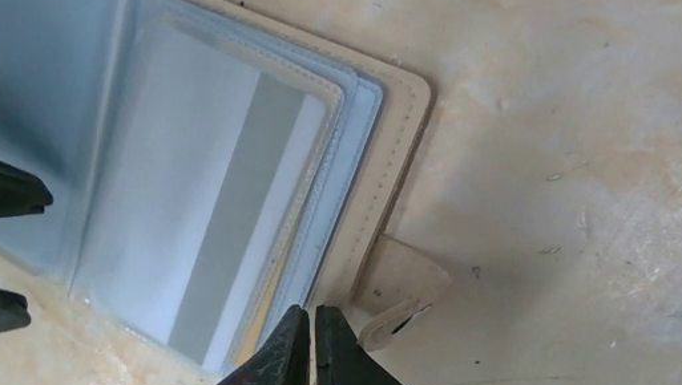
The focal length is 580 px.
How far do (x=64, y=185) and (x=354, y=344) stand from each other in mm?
117

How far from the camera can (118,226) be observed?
175 millimetres

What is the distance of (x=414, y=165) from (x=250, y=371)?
68 millimetres

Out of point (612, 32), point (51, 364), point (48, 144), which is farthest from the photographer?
point (51, 364)

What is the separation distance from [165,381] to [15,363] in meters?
0.068

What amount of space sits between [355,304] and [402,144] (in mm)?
45

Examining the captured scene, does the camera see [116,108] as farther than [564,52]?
Yes

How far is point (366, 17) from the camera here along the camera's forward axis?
0.141m

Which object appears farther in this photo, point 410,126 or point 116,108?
point 116,108

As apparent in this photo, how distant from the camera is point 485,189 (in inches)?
5.45

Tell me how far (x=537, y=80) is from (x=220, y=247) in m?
0.094

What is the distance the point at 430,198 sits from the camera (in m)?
0.143

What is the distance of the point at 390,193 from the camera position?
14.6 cm

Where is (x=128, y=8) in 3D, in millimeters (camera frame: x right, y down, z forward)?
(-59, -50, 161)

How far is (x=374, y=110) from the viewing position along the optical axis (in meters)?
0.143

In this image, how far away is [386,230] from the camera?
0.148 meters

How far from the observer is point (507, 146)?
0.444 ft

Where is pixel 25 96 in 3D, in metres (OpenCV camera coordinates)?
(-0.098, -0.030, 0.178)

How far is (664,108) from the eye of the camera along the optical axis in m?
0.123

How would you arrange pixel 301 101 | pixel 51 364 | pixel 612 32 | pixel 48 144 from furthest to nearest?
pixel 51 364, pixel 48 144, pixel 301 101, pixel 612 32

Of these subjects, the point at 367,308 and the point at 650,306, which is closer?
the point at 650,306

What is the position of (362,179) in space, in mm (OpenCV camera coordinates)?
(5, -3, 147)

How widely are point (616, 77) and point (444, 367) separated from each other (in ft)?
0.265
